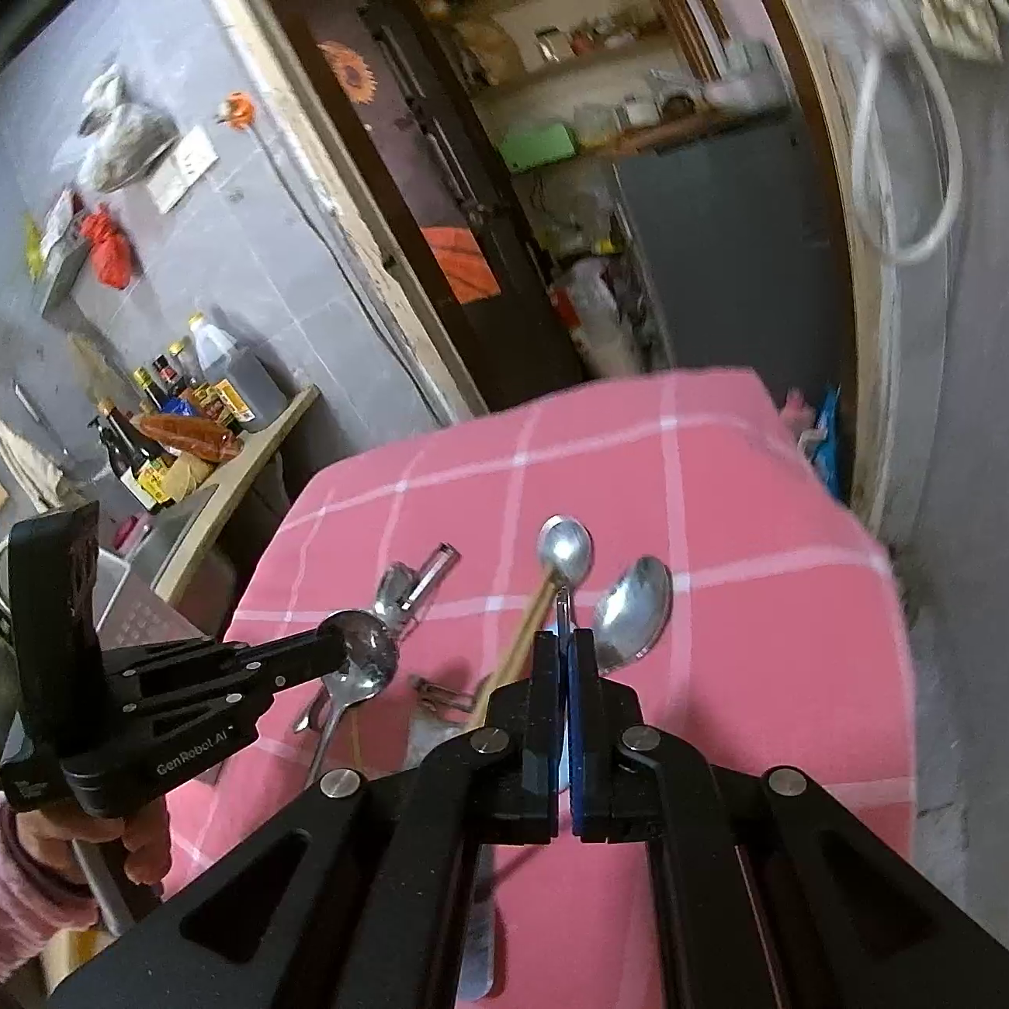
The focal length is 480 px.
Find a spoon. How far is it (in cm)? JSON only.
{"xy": [632, 611], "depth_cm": 21.0}
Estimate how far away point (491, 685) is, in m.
0.223
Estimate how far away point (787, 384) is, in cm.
104.6
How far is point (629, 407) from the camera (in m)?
0.312
